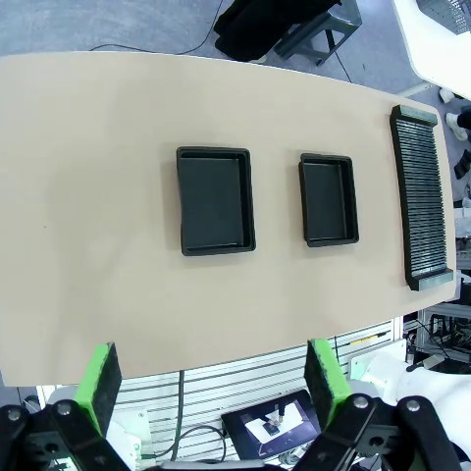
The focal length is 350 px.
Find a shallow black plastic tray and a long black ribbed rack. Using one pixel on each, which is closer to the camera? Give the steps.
Shallow black plastic tray: pixel (215, 174), depth ~ 64.6 cm
Long black ribbed rack: pixel (411, 125), depth ~ 81.8 cm
Depths: 64.6 < 81.8
Answer: shallow black plastic tray
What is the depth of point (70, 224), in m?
0.559
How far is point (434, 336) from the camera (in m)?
1.864
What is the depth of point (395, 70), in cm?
212.5
